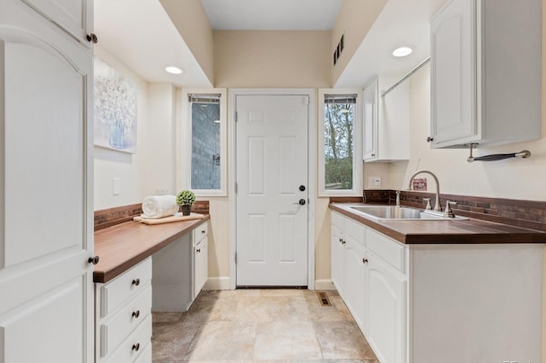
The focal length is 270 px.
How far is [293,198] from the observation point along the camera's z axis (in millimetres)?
2842

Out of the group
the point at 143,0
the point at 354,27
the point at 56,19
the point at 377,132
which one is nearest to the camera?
the point at 56,19

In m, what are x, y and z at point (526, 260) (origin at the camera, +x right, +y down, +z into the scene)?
(1.10, 0.34, 1.16)

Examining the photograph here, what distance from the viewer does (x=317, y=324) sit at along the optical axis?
215cm

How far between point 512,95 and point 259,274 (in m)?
2.47

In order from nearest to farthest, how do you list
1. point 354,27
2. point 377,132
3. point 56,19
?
point 56,19 < point 354,27 < point 377,132

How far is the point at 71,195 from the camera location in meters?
0.88

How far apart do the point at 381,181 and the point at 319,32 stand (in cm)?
171

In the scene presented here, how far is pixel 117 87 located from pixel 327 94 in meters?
1.96

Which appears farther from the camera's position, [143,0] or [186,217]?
[186,217]

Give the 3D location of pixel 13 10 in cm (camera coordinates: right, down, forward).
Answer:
(-66, -43, 69)

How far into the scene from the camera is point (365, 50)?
1.99 metres

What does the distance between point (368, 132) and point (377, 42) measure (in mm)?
983

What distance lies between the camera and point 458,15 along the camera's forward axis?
1268 mm

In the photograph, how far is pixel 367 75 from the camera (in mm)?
2503

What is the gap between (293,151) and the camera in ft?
9.31

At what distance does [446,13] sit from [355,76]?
3.90 feet

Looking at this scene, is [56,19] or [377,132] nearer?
[56,19]

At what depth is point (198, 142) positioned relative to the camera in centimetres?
289

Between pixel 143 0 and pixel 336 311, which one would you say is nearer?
pixel 143 0

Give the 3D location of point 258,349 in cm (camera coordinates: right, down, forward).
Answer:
(-10, 115, 184)

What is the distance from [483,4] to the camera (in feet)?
3.79

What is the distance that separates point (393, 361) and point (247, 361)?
0.90 meters
